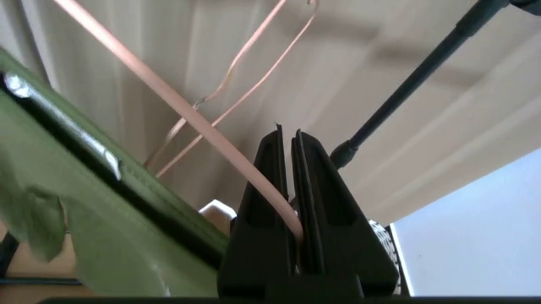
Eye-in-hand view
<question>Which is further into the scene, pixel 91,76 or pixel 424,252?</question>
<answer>pixel 424,252</answer>
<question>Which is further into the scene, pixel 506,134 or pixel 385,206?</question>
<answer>pixel 385,206</answer>
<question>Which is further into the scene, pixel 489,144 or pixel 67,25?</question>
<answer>pixel 489,144</answer>
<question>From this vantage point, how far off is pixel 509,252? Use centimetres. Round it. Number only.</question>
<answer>86</answer>
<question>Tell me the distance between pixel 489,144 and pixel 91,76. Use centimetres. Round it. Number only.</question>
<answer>108</answer>
